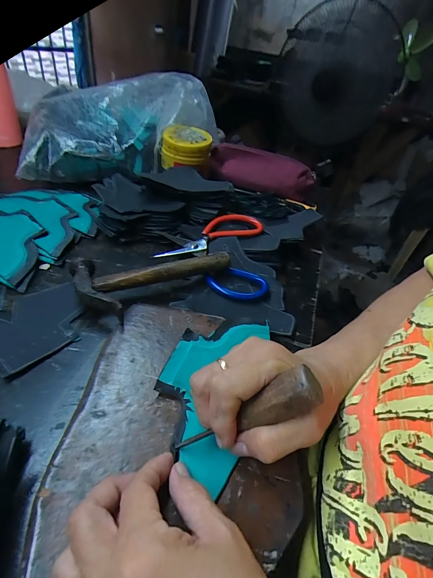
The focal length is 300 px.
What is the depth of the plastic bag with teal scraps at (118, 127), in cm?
59.7
